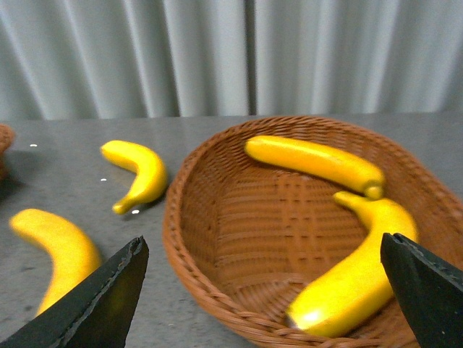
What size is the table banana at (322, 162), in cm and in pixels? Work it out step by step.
Actual size ≈ 17.5 cm
Edge pixels: (250, 138), (384, 183)
Apparent size = √((384 − 250)² + (183 − 138)²) = 141 px
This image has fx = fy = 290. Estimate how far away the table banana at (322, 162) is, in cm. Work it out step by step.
Depth = focal length × actual size / apparent size = 290 × 17.5 / 141 = 36.0 cm
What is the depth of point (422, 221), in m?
0.265
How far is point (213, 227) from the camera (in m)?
0.305
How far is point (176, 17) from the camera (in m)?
0.539
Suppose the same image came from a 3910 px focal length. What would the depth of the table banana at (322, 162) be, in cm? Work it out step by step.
Depth = focal length × actual size / apparent size = 3910 × 17.5 / 141 = 485.3 cm
